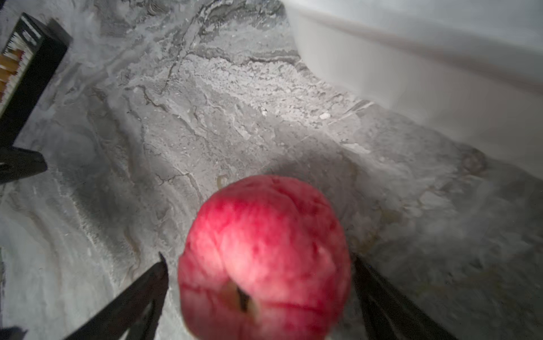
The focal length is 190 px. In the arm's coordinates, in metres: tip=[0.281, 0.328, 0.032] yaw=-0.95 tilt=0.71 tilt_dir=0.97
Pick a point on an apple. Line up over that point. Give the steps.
Apple: at (264, 272)
Spot straight below the gripper: (264, 274)
Gap right in the picture ≈ 0.012 m
Gap up in the picture ≈ 0.013 m
Picture right, in the arm's axes = (cos(yaw), sin(yaw)) = (cos(-0.95), sin(-0.95)) = (0.582, -0.813)
Picture up, in the arm's axes = (-sin(yaw), cos(yaw)) = (0.813, 0.582)
Move = gap right × picture right + gap up × picture up = 0.012 × (0.582, -0.813) + 0.013 × (0.813, 0.582) = (0.018, -0.002) m
Goal = tip + move = (0.281, 0.328) + (0.018, -0.002) = (0.299, 0.326) m
Distance to move = √(0.018² + (-0.002)²) = 0.018 m
Lined up before moving (within 0.02 m)? 0.018 < 0.02, so yes
